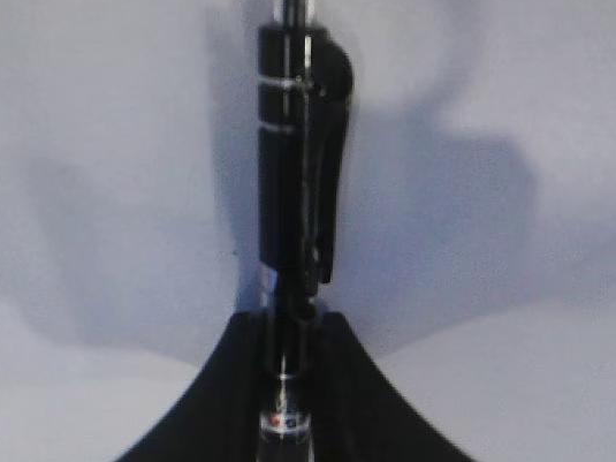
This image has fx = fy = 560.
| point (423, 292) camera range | 12 cm |
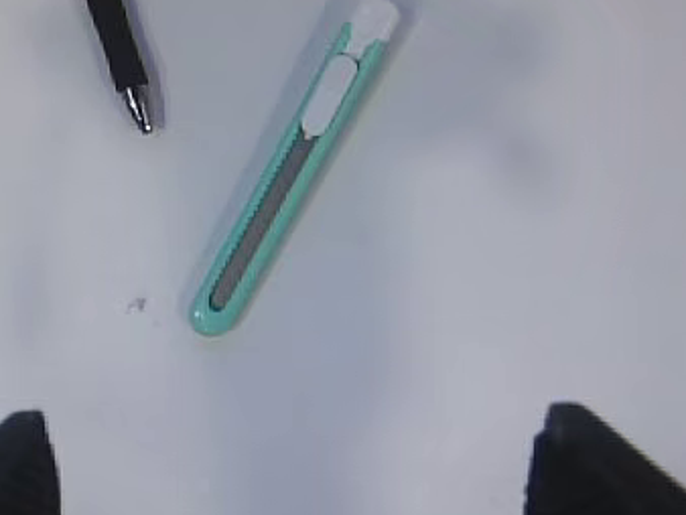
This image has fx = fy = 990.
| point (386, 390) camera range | 34 cm |
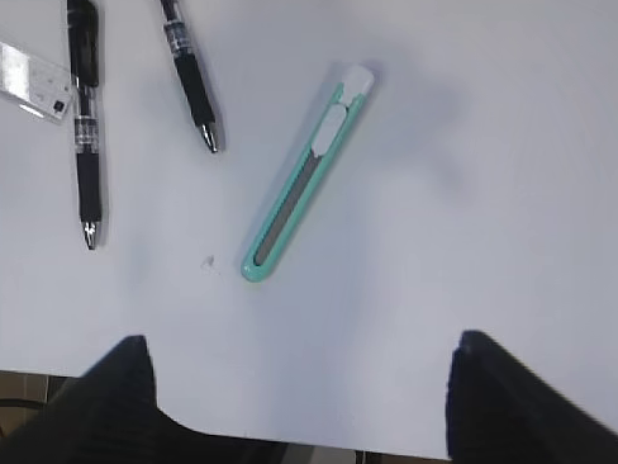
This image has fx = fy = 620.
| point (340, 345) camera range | 34 cm |
